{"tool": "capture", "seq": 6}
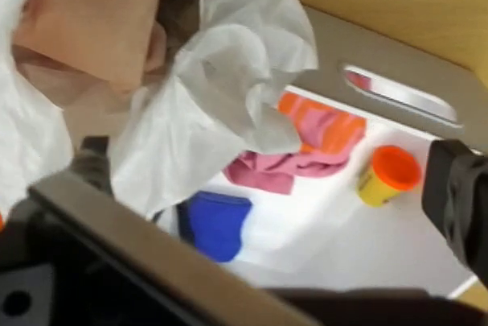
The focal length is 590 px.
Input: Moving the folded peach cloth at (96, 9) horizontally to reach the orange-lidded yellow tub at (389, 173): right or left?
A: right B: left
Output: A: right
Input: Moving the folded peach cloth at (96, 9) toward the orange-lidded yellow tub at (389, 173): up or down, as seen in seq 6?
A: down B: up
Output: A: down
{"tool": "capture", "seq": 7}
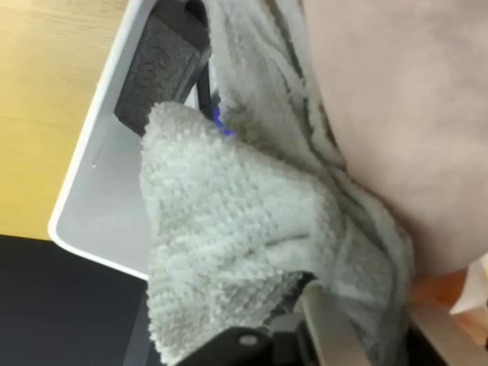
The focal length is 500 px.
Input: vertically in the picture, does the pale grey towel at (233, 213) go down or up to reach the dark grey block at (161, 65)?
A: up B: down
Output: A: up
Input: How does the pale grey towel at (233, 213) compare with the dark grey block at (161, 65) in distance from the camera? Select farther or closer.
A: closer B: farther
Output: A: closer
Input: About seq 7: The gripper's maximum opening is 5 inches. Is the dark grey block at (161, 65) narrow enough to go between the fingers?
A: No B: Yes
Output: B: Yes
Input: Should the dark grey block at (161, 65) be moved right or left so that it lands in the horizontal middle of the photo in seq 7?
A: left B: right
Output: B: right
